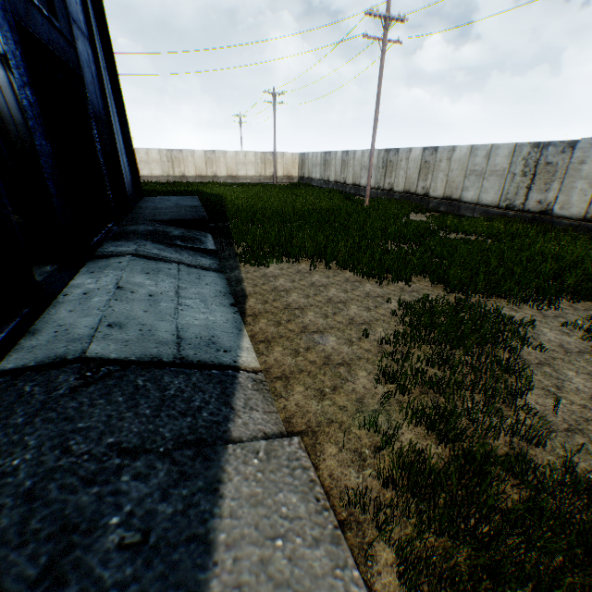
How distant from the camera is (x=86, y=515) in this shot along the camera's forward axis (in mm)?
2068

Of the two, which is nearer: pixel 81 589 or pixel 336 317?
pixel 81 589

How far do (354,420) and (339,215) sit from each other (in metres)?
13.8

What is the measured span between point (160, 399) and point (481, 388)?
13.5ft

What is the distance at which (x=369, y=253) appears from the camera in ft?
30.6

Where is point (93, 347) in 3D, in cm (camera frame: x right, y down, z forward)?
(-256, 65, 375)

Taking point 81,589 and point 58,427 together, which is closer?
point 81,589

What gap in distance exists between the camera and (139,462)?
2510 millimetres

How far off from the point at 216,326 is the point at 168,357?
1.28 meters

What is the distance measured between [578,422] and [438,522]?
259 centimetres

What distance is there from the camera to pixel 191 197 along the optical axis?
1816 cm

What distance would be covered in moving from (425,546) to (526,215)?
1590 centimetres

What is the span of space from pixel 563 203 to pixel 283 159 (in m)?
32.1

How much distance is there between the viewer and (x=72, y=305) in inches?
187

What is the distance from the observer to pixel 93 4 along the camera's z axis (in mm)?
12453

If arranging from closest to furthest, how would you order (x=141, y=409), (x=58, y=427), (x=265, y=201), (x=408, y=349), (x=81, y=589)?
(x=81, y=589) < (x=58, y=427) < (x=141, y=409) < (x=408, y=349) < (x=265, y=201)

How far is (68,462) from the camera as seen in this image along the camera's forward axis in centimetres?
239

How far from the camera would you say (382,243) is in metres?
10.6

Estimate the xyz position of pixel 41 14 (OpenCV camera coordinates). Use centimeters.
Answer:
(-557, -615, 646)

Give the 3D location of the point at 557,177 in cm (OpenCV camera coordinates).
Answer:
(1099, -500, 1245)

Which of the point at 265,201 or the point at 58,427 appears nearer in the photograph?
the point at 58,427

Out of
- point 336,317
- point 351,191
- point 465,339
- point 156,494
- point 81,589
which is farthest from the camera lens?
point 351,191

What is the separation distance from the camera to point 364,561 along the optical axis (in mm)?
2334
